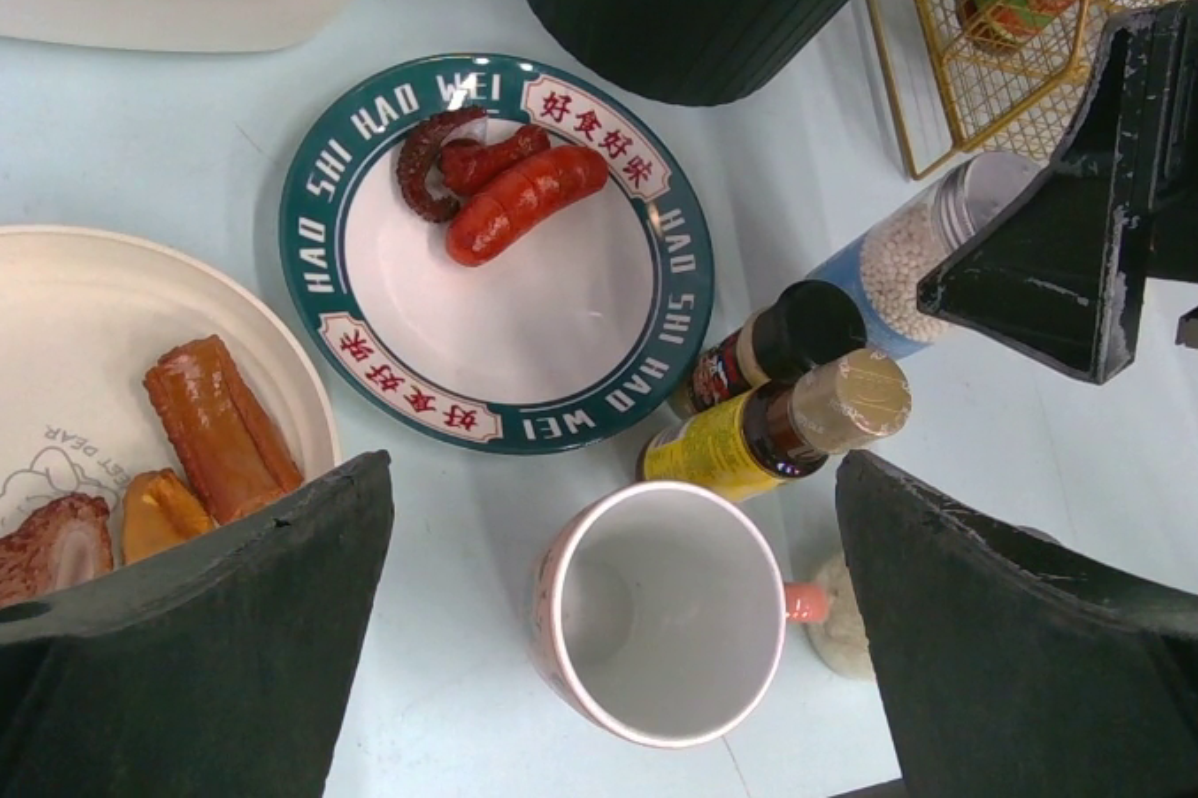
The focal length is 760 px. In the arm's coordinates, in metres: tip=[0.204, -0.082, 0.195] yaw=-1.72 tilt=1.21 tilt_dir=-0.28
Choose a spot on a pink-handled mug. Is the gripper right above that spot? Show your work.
Pink-handled mug: at (662, 613)
Spot straight below the gripper: (469, 556)
Gap right in the picture ≈ 0.074 m
Gap up in the picture ≈ -0.023 m
Picture right, in the arm's axes = (cos(yaw), sin(yaw)) = (cos(-1.72), sin(-1.72)) = (-0.149, -0.989)
Picture up, in the arm's axes = (-sin(yaw), cos(yaw)) = (0.989, -0.149)
Move = gap right · picture right + gap up · picture up = 0.074 · (-0.149, -0.989) + (-0.023) · (0.989, -0.149) = (-0.034, -0.070) m
Target = tip + move = (0.204, -0.082) + (-0.034, -0.070) = (0.170, -0.152) m
Distance to move = √((-0.034)² + (-0.070)²) = 0.078 m
Lined up (within 0.02 m)? 0.078 ≥ 0.02, so no
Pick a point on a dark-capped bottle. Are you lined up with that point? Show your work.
Dark-capped bottle: at (779, 338)
Spot straight below the gripper: (469, 556)
Gap right in the picture ≈ 0.098 m
Gap up in the picture ≈ 0.074 m
Picture right, in the arm's axes = (cos(yaw), sin(yaw)) = (cos(-1.72), sin(-1.72)) = (-0.149, -0.989)
Picture up, in the arm's axes = (-sin(yaw), cos(yaw)) = (0.989, -0.149)
Move = gap right · picture right + gap up · picture up = 0.098 · (-0.149, -0.989) + 0.074 · (0.989, -0.149) = (0.059, -0.108) m
Target = tip + move = (0.204, -0.082) + (0.059, -0.108) = (0.263, -0.190) m
Distance to move = √(0.059² + (-0.108)²) = 0.123 m
Lined up (within 0.02 m)? 0.123 ≥ 0.02, so no
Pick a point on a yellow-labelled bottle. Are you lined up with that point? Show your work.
Yellow-labelled bottle: at (768, 436)
Spot straight below the gripper: (469, 556)
Gap right in the picture ≈ 0.085 m
Gap up in the picture ≈ 0.033 m
Picture right, in the arm's axes = (cos(yaw), sin(yaw)) = (cos(-1.72), sin(-1.72)) = (-0.149, -0.989)
Picture up, in the arm's axes = (-sin(yaw), cos(yaw)) = (0.989, -0.149)
Move = gap right · picture right + gap up · picture up = 0.085 · (-0.149, -0.989) + 0.033 · (0.989, -0.149) = (0.020, -0.089) m
Target = tip + move = (0.204, -0.082) + (0.020, -0.089) = (0.224, -0.171) m
Distance to move = √(0.020² + (-0.089)²) = 0.091 m
Lined up (within 0.02 m)? 0.091 ≥ 0.02, so no
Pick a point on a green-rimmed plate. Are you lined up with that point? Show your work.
Green-rimmed plate: at (572, 303)
Spot straight below the gripper: (469, 556)
Gap right in the picture ≈ 0.042 m
Gap up in the picture ≈ 0.121 m
Picture right, in the arm's axes = (cos(yaw), sin(yaw)) = (cos(-1.72), sin(-1.72)) = (-0.149, -0.989)
Picture up, in the arm's axes = (-sin(yaw), cos(yaw)) = (0.989, -0.149)
Move = gap right · picture right + gap up · picture up = 0.042 · (-0.149, -0.989) + 0.121 · (0.989, -0.149) = (0.113, -0.060) m
Target = tip + move = (0.204, -0.082) + (0.113, -0.060) = (0.317, -0.142) m
Distance to move = √(0.113² + (-0.060)²) = 0.128 m
Lined up (within 0.02 m)? 0.128 ≥ 0.02, so no
